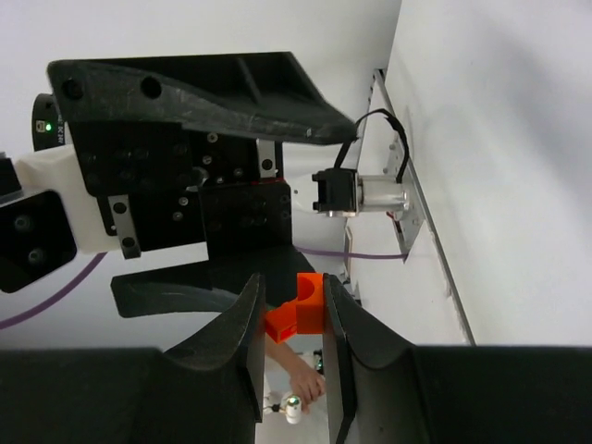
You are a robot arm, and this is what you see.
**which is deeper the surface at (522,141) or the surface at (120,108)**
The surface at (522,141).

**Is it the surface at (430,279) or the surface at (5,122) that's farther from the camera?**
The surface at (5,122).

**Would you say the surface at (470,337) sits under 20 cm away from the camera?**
No.

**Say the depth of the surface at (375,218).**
Approximately 83.9 cm.

